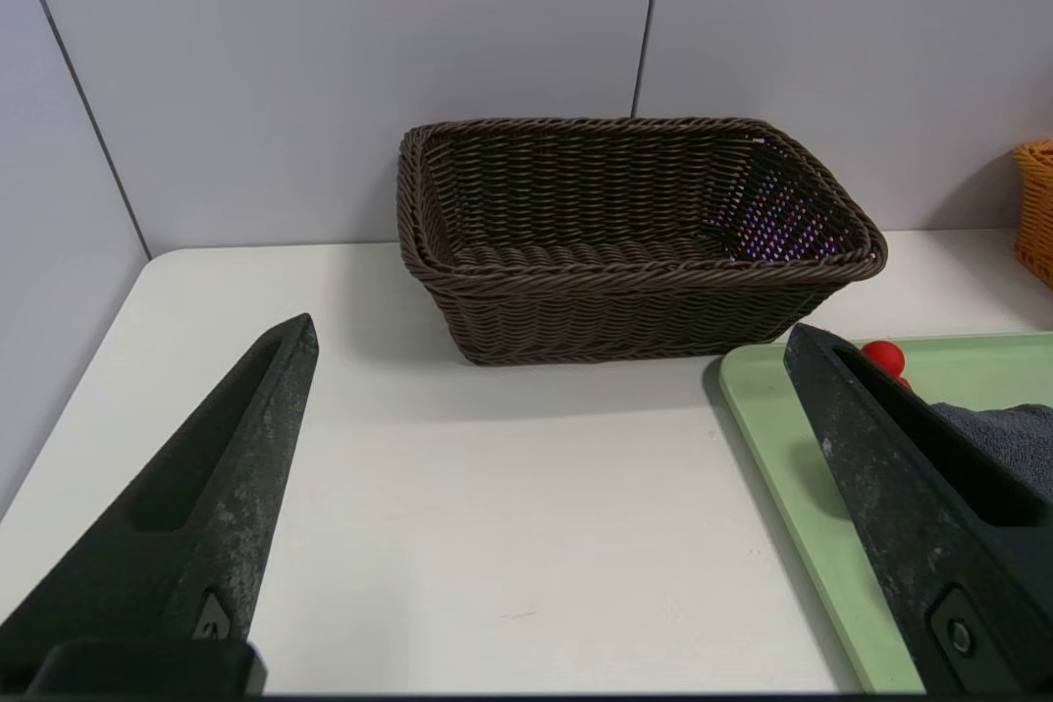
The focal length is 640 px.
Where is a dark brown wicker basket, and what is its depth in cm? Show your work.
Position in the image: (640, 314)
Edge pixels: (399, 245), (880, 230)
Apparent size = √((880 − 399)² + (245 − 230)²) = 481 px
Actual size ≈ 29.5 cm
Distance = focal length × actual size / apparent size = 640 × 29.5 / 481 = 39.3 cm
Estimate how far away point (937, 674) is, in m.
0.080
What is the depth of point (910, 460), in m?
0.085
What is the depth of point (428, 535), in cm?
34.0
